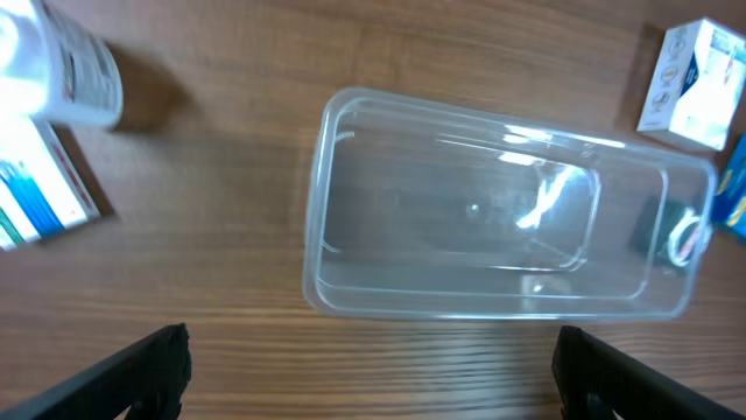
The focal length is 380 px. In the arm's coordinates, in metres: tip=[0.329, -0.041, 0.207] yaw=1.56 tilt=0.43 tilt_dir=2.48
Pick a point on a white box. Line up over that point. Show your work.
White box: at (701, 68)
Where the gripper would land: (299, 221)
Offset right in the image ~ 0.371 m
Offset up in the image ~ 0.141 m
Image right, in the arm's axes = (cos(yaw), sin(yaw)) = (cos(1.56), sin(1.56)) = (0.011, 1.000)
Image up, in the arm's axes = (-sin(yaw), cos(yaw)) = (-1.000, 0.011)
Move = offset right * image right + offset up * image up = 0.371 * (0.011, 1.000) + 0.141 * (-1.000, 0.011) = (-0.137, 0.373) m
New position = tip + move = (0.329, -0.041) + (-0.137, 0.373) = (0.192, 0.332) m
Length of the move = sqrt((-0.137)**2 + 0.373**2) = 0.397 m
Lined up before the move (within 0.02 m)? 0.397 >= 0.02, so no
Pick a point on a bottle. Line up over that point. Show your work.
Bottle: at (61, 82)
Where the gripper would land: (299, 221)
Offset right in the image ~ -0.120 m
Offset up in the image ~ 0.084 m
Image right, in the arm's axes = (cos(yaw), sin(yaw)) = (cos(1.56), sin(1.56)) = (0.011, 1.000)
Image up, in the arm's axes = (-sin(yaw), cos(yaw)) = (-1.000, 0.011)
Move = offset right * image right + offset up * image up = -0.120 * (0.011, 1.000) + 0.084 * (-1.000, 0.011) = (-0.085, -0.119) m
New position = tip + move = (0.329, -0.041) + (-0.085, -0.119) = (0.244, -0.160) m
Length of the move = sqrt((-0.085)**2 + (-0.119)**2) = 0.146 m
Lined up before the move (within 0.02 m)? 0.146 >= 0.02, so no
